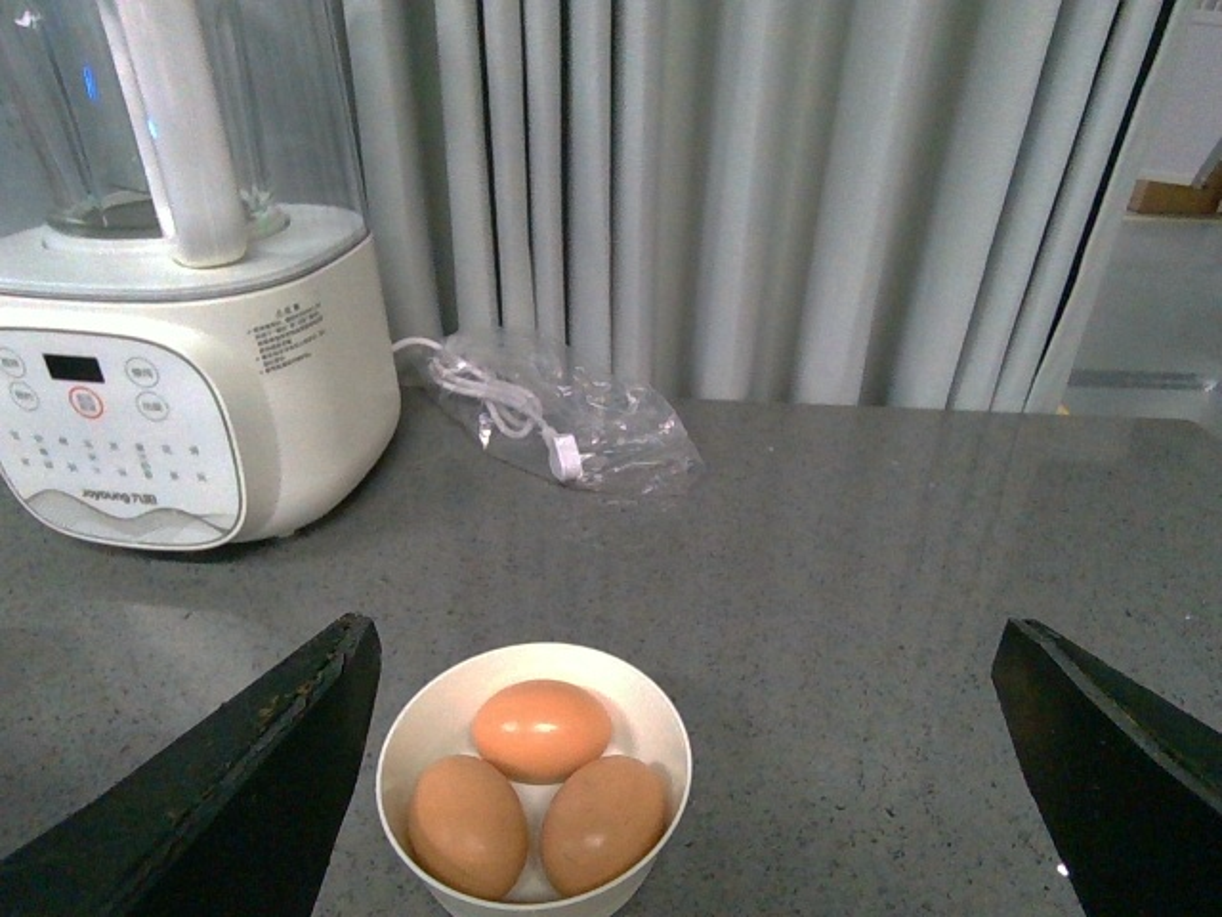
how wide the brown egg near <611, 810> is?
5.3 cm.
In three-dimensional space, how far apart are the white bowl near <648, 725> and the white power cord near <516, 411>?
32.2 cm.
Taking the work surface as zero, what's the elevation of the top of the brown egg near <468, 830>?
4.3 cm.
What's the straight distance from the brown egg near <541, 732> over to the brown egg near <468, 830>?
4.9 cm.
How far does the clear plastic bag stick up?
5.6 cm.
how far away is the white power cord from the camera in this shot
58.5 cm.
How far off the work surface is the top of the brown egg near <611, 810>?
4.2 cm.
